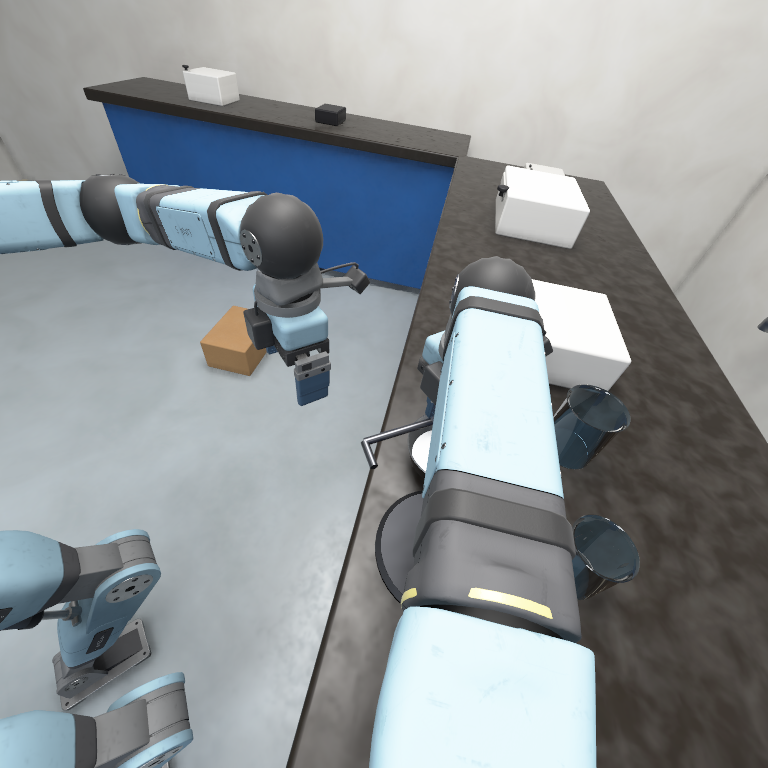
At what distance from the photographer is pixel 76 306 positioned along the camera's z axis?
7.381ft

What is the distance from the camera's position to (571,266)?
48.83 inches

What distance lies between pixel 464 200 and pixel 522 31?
4.401ft

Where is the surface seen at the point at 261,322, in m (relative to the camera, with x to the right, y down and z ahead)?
(-0.130, -0.065, 0.390)

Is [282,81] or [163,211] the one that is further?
[282,81]

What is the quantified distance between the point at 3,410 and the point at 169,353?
727 mm

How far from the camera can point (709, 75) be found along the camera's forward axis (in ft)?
6.574

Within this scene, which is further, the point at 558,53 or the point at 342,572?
the point at 558,53

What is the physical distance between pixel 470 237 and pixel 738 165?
2.220 meters

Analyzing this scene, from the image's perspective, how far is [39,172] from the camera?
3.297m

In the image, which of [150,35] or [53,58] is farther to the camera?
[53,58]

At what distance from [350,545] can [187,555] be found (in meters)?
1.139

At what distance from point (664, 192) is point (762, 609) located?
2770 mm

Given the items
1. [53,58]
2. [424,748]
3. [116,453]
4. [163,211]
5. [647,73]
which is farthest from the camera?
[53,58]

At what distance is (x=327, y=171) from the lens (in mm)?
2248

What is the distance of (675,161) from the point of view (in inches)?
90.14

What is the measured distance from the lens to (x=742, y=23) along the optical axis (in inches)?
73.01

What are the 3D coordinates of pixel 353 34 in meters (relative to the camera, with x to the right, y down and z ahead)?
(-0.182, -2.090, 2.199)

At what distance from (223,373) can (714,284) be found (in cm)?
317.1

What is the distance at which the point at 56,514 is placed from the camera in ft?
4.646

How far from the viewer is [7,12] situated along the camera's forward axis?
8.196 feet

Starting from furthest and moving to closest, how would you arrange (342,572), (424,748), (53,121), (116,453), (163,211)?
(53,121) > (116,453) > (342,572) > (163,211) > (424,748)

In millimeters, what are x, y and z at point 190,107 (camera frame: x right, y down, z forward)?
(-1117, -1597, 2123)
